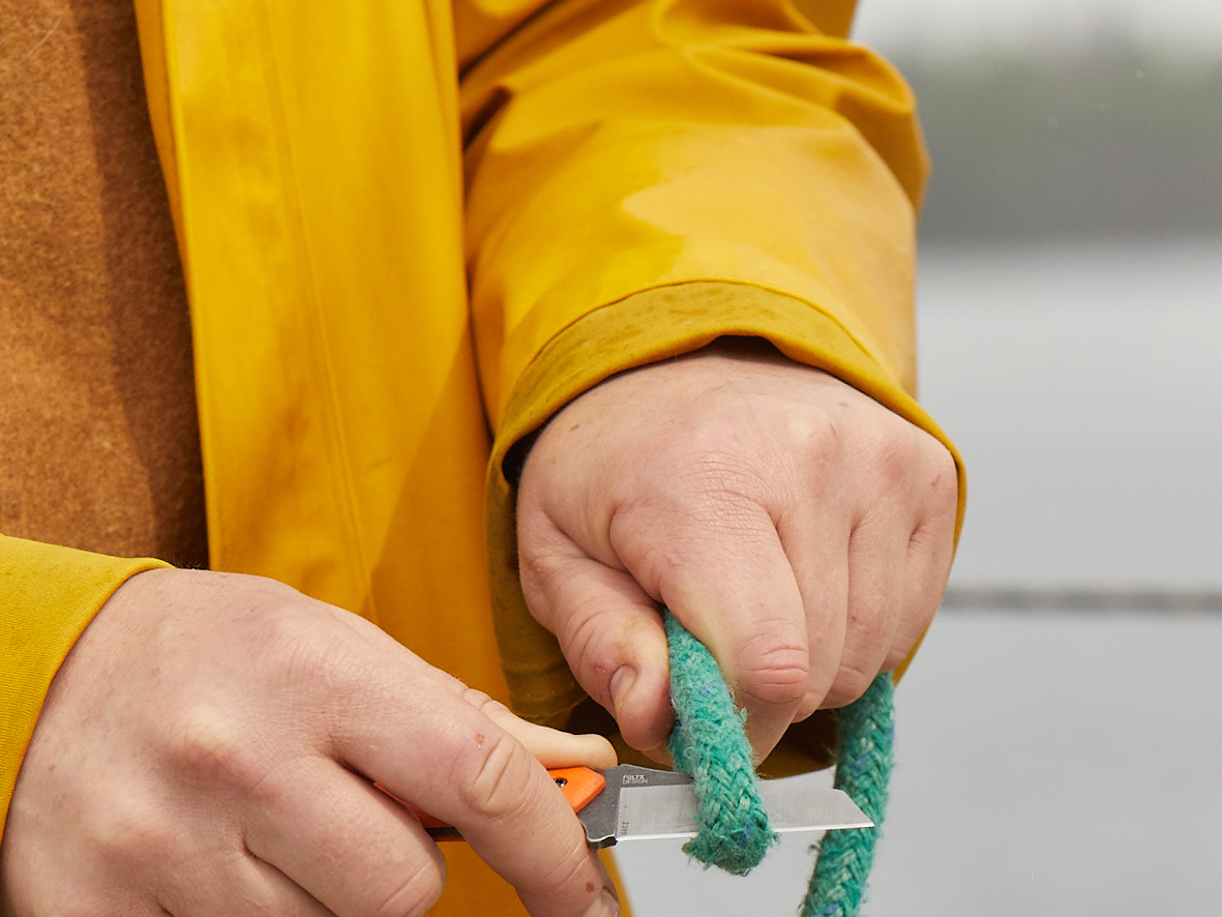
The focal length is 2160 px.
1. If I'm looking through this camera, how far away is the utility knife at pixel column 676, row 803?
19.2 in
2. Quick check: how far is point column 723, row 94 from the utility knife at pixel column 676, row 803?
9.4 in
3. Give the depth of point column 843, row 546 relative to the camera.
20.0 in
